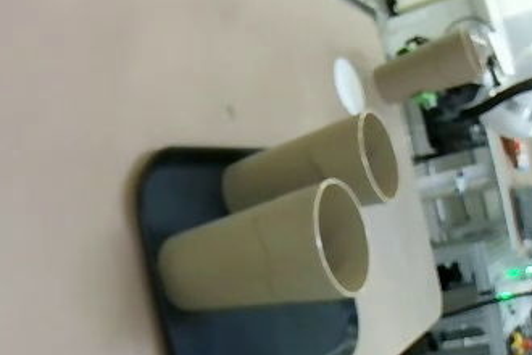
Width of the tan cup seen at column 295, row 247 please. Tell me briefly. The real width of the tan cup seen at column 295, row 247 is roughly 7.1 cm.
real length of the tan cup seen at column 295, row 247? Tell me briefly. The longest side of the tan cup seen at column 295, row 247 is approximately 16.8 cm.
